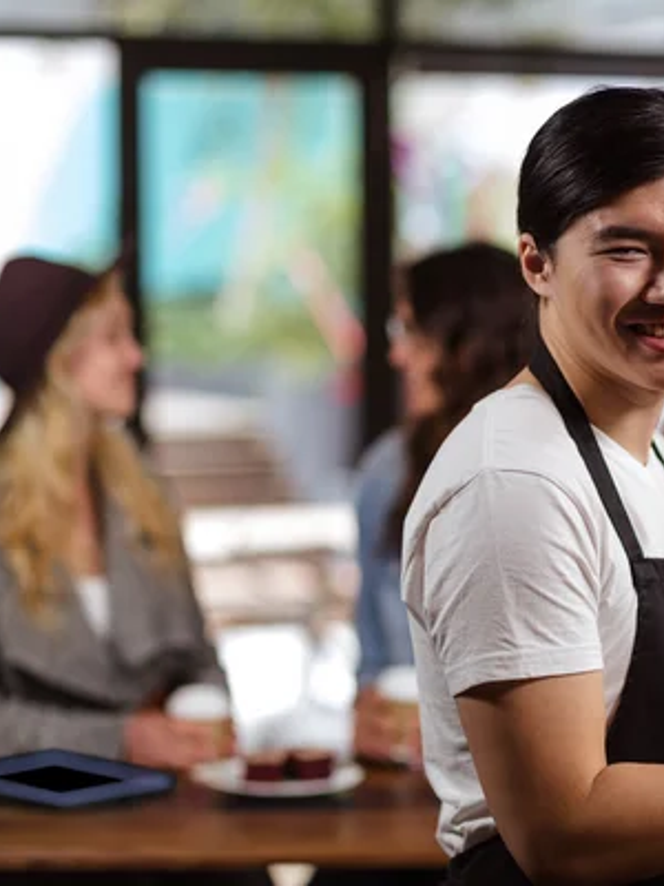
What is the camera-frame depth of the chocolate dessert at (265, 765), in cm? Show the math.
Opposite edges: (243, 763), (285, 763)
Physical span across the line of sight ≈ 5.5 cm
Span in pixels = 285 - 243 = 42 px
Focal length ≈ 1880 px
Depth = focal length × physical span / span in pixels = 1880 × 5.5 / 42 = 246.2 cm
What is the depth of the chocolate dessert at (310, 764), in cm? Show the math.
Opposite edges: (285, 764), (335, 764)
Physical span across the line of sight ≈ 6.6 cm
Span in pixels = 335 - 285 = 50 px
Depth = focal length × physical span / span in pixels = 1880 × 6.6 / 50 = 248.2 cm
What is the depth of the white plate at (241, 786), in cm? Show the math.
Opposite edges: (191, 775), (362, 781)
Physical span across the line of sight ≈ 22.9 cm
Span in pixels = √((362 - 191)² + (781 - 775)²) = 171 px
Depth = focal length × physical span / span in pixels = 1880 × 22.9 / 171 = 251.8 cm
